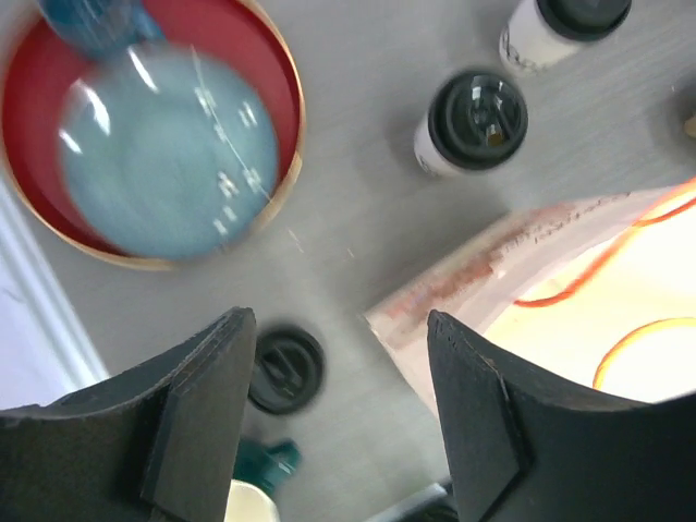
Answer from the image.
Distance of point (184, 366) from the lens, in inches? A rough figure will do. Depth: 4 inches.
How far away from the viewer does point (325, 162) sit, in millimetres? It's roughly 468 millimetres from the lens.
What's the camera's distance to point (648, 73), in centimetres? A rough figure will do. 50 centimetres or so.
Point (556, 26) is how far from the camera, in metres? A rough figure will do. Roughly 0.37 metres.
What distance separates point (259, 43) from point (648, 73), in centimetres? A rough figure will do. My estimate is 45 centimetres.
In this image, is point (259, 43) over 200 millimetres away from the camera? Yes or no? yes
